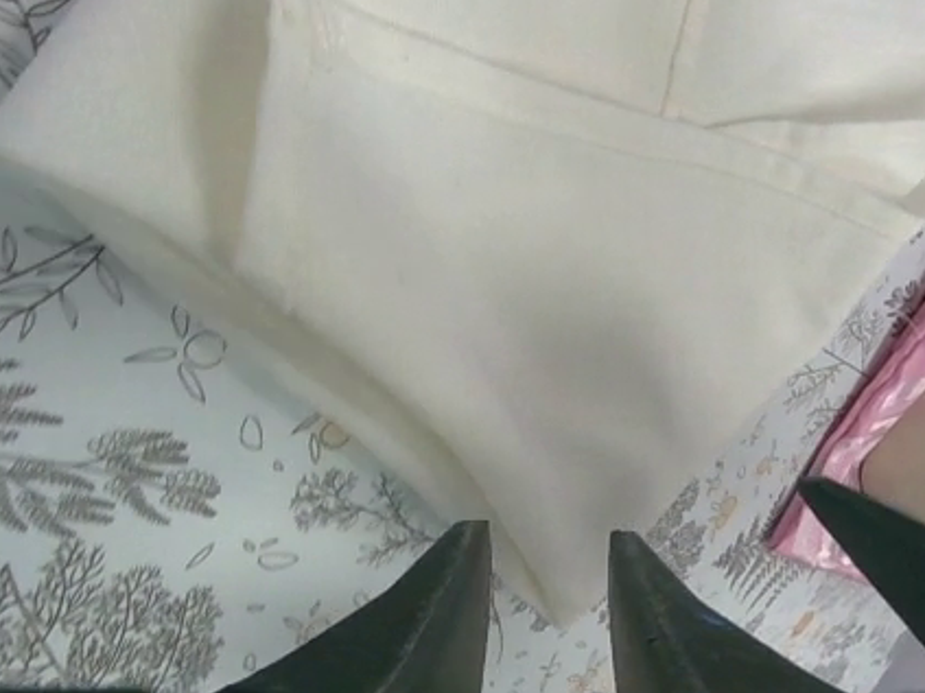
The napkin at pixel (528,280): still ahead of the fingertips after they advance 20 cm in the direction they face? no
